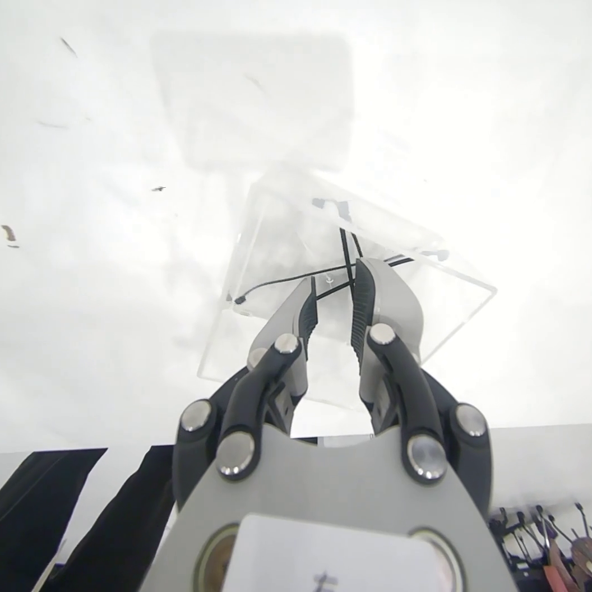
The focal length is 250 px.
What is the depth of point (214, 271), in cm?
13.2
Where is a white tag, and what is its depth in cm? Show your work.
Location: (278, 554)
Endpoints: (232, 553), (434, 553)
Size in the image = 434 - 232 = 202 px
Physical size ~ 3.4 cm
Distance = focal length * physical size / size in the image = 250 * 3.4 / 202 = 4.2 cm
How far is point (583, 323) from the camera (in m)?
0.169
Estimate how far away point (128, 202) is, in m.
0.110
